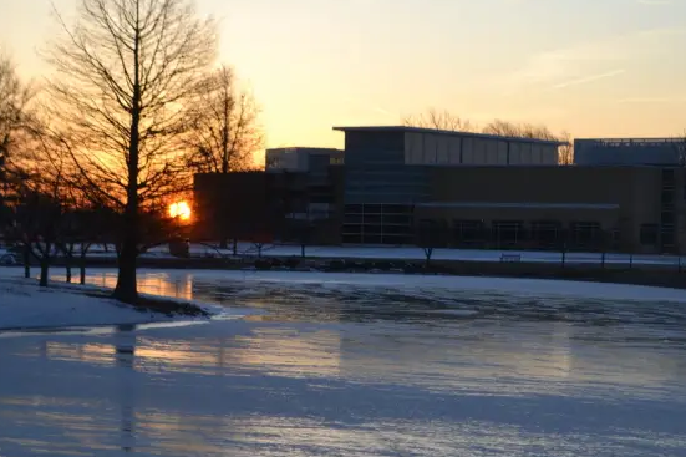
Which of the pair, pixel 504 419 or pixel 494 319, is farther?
pixel 494 319

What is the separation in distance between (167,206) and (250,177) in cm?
4640

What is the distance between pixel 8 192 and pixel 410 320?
63.1 feet

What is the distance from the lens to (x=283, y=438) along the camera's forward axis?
452 inches

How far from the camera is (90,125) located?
100 feet

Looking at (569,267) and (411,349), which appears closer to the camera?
(411,349)

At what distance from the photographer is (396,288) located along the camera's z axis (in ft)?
146

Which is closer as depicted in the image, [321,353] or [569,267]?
[321,353]

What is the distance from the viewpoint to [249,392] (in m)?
14.9

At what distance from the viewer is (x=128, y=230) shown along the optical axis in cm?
3042

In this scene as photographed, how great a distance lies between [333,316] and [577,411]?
53.2 feet

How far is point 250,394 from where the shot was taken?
1483 centimetres

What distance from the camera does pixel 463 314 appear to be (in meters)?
30.7

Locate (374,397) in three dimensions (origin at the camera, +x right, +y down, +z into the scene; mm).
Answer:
(439, 2384, 14550)

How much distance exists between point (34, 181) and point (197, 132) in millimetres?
5108

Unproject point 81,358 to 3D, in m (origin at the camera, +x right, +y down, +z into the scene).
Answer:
(-4.75, 2.35, 18.93)

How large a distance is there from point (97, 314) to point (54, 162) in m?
5.43

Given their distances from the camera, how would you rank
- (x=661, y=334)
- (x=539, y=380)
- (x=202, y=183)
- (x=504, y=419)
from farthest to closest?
(x=202, y=183) → (x=661, y=334) → (x=539, y=380) → (x=504, y=419)

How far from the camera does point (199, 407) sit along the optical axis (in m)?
13.6

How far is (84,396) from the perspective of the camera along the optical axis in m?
14.2

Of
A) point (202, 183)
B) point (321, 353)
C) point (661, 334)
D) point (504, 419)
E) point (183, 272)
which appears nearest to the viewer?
point (504, 419)

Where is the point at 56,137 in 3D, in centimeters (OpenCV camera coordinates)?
(-822, -261, 3002)

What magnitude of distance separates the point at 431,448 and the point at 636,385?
21.0 feet
